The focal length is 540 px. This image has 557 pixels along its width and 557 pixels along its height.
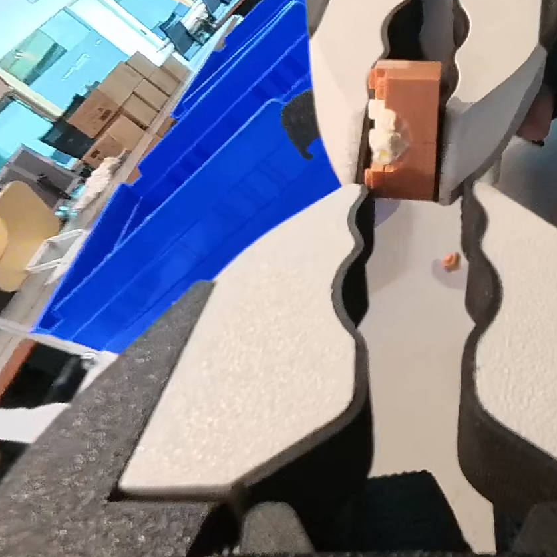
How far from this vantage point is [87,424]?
80 mm

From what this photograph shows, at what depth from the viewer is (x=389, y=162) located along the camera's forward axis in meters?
0.13

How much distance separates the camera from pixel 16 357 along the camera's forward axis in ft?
5.77

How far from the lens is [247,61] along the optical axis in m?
0.52

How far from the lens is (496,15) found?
0.14m

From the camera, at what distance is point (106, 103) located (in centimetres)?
277.3

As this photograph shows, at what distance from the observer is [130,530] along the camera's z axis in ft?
0.22

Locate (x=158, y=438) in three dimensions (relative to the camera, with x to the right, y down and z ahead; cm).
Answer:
(-1.3, 1.9, 7.5)

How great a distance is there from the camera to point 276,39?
500mm

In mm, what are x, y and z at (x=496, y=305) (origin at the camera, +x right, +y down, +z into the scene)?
(37, 4, 83)

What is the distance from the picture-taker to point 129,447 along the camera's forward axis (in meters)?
0.07
